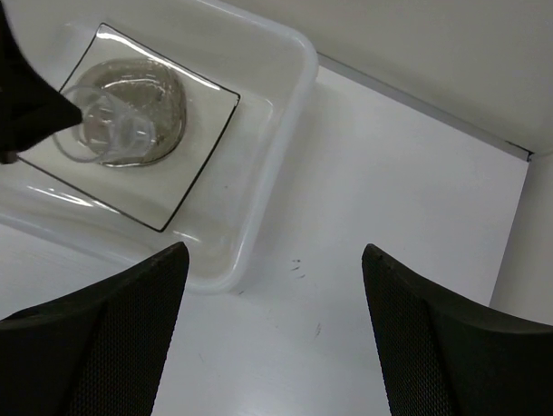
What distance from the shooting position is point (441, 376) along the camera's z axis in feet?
0.232

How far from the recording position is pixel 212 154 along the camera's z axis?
49.4cm

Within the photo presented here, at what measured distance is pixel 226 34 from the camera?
0.463 m

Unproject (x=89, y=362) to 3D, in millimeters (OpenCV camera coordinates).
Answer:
(-41, 33, 78)

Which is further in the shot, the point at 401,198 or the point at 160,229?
the point at 401,198

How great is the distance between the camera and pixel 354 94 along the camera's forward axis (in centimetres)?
54.2

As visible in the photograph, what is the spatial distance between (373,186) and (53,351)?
1.634 feet

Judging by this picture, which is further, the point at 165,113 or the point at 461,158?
the point at 461,158

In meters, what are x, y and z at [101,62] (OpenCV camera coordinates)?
(-0.236, -0.197, 0.484)

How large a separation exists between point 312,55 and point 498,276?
0.426 metres

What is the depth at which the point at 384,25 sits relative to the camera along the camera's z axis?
45.5 cm

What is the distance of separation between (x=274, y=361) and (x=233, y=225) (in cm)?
18.9

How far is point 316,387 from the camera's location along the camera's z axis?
0.477 metres

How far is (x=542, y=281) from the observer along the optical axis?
482 millimetres

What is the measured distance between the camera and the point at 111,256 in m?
0.466

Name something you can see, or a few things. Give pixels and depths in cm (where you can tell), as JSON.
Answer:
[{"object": "bin", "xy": [289, 108], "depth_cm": 39.3}, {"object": "plate", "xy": [185, 172], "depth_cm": 48.2}, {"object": "cup", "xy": [108, 131]}]

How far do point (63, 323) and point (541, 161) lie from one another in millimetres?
695
